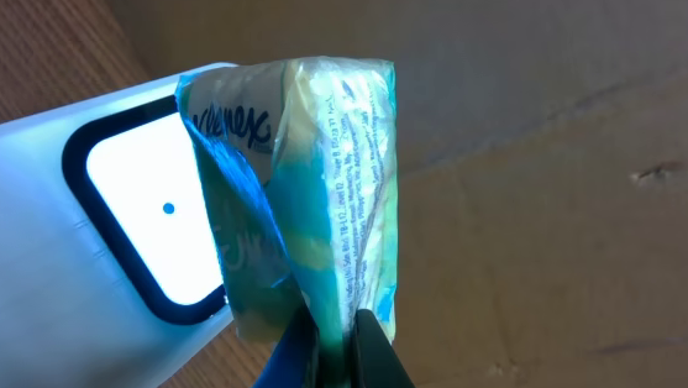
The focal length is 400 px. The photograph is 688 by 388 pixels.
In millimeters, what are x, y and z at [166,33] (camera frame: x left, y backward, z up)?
(114, -253, 103)

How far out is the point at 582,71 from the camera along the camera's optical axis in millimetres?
190

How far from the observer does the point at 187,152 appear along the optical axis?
0.473 ft

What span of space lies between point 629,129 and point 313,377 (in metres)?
0.202

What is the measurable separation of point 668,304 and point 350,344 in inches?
8.87

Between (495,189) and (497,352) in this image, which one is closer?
(495,189)

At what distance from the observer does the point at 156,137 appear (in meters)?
0.137

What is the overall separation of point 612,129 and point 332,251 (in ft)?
0.607

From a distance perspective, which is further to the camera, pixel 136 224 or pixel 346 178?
pixel 136 224

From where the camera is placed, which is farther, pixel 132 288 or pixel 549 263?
pixel 549 263

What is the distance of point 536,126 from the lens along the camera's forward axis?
0.206 meters

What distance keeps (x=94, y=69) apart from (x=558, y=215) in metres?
0.262

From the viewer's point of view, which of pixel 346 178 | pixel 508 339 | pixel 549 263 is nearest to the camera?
pixel 346 178

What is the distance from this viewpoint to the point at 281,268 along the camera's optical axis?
9.0 cm

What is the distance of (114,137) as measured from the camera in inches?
5.01

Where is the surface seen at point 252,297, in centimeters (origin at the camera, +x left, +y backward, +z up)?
(2.2, -9.9, -2.5)

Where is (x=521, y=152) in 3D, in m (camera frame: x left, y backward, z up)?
(-0.095, -0.213, 0.022)

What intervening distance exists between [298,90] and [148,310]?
0.095 metres

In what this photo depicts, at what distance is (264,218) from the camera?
8.4cm

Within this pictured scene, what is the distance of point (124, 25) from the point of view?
0.774 ft

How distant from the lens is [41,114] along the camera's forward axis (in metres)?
0.118

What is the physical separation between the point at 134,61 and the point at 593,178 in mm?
264

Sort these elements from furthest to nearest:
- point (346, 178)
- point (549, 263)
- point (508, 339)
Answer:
point (508, 339) → point (549, 263) → point (346, 178)
